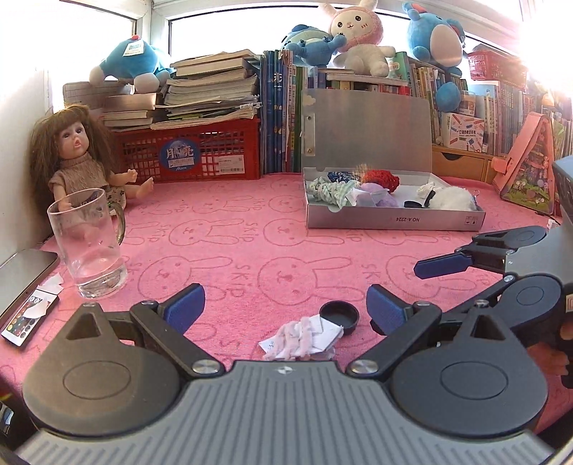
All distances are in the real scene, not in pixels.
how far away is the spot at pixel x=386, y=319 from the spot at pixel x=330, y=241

23.7 cm

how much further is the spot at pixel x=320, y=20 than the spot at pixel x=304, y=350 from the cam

46.2 cm

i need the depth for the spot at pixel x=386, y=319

10.9 cm

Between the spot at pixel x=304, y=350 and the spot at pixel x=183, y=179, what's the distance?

54.4 cm

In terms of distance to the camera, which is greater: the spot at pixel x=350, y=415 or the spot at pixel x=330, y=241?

the spot at pixel x=330, y=241

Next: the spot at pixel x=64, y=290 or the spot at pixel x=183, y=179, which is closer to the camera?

the spot at pixel x=64, y=290

